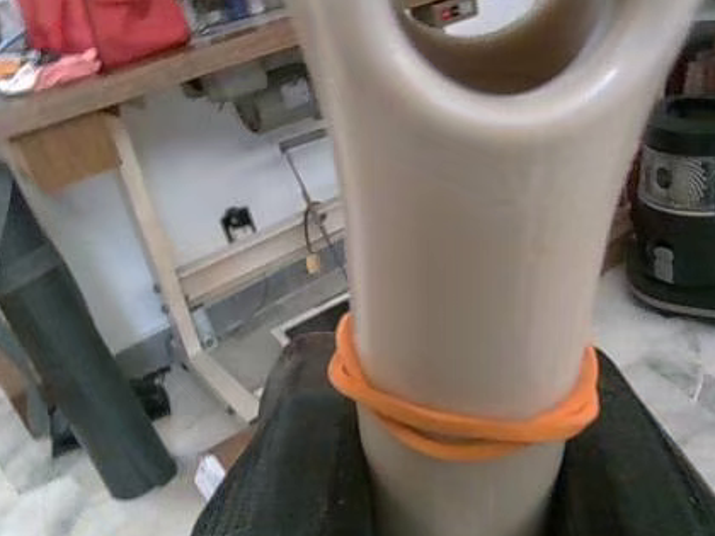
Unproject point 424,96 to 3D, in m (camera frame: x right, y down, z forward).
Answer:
(0.006, -0.016, 0.066)

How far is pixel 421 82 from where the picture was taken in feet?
0.214

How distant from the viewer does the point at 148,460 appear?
4.070 ft

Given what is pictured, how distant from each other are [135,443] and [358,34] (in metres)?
1.264

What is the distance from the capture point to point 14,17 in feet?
3.985

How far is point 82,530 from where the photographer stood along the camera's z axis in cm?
120.4

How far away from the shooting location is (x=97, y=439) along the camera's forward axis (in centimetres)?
119.5

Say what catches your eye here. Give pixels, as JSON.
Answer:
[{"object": "orange rubber band", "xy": [457, 424]}, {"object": "beige broom handle", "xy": [467, 337]}]

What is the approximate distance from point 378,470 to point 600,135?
0.131ft

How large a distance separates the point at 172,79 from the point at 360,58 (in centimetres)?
105.7

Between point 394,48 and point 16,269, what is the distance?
3.733 feet

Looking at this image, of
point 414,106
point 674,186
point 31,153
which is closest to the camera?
point 414,106

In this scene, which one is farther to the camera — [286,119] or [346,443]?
[286,119]

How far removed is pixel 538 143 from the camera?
0.217ft

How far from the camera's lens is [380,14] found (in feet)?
0.209

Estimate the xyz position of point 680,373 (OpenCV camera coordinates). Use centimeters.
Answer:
(58.0, 18.9, 121.4)

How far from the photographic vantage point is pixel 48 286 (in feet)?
3.642

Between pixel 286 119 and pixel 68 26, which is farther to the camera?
pixel 286 119
